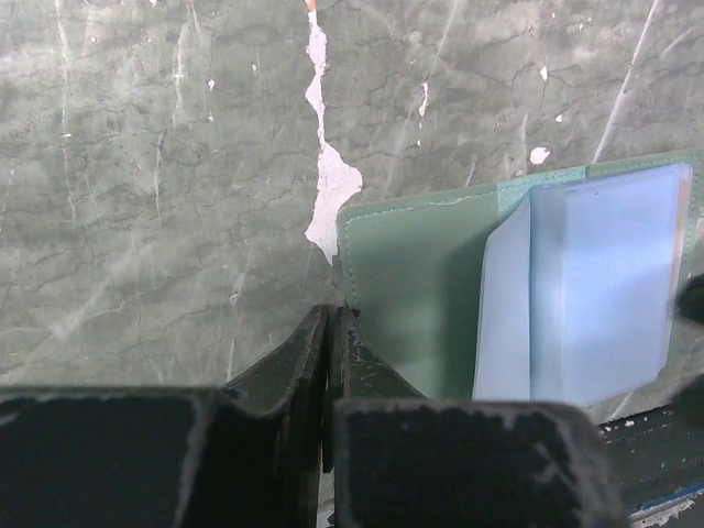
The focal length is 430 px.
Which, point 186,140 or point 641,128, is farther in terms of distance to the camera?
point 641,128

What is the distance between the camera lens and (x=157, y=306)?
0.137 m

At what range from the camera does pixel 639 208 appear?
0.526 feet

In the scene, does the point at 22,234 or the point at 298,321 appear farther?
the point at 298,321

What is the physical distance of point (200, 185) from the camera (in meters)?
0.131

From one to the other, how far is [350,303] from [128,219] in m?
0.077

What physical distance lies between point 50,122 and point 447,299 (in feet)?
0.454

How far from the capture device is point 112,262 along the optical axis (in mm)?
130

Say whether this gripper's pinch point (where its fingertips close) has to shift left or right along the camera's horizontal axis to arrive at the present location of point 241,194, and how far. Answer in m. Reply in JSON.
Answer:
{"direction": "left", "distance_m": 0.036}

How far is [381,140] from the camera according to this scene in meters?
0.143

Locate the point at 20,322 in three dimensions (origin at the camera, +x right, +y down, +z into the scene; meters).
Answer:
(-0.098, 0.017, 0.127)

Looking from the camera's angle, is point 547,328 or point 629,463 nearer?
point 547,328

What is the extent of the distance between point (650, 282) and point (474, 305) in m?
0.073

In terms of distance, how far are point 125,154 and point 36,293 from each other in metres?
0.049

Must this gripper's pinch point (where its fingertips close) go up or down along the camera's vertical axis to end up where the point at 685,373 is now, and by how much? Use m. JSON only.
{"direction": "down", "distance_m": 0.037}

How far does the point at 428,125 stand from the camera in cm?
14.7

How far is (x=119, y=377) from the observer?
13.9 cm

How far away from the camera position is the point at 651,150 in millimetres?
178

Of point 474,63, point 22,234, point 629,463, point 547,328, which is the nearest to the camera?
point 22,234

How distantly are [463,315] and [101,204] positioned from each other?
0.130 meters

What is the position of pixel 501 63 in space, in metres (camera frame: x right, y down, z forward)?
(0.052, -0.071, 0.148)

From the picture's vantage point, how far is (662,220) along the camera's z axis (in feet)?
0.542

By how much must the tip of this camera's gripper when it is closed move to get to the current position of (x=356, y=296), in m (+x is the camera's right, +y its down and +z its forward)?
(0.001, -0.008, 0.006)

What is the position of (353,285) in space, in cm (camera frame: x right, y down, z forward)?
(0.1, 0.7, 15.4)

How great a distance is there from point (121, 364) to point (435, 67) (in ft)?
0.464

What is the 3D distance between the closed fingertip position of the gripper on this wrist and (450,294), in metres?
0.041

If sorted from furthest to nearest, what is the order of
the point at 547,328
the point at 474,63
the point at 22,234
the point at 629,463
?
1. the point at 629,463
2. the point at 547,328
3. the point at 474,63
4. the point at 22,234
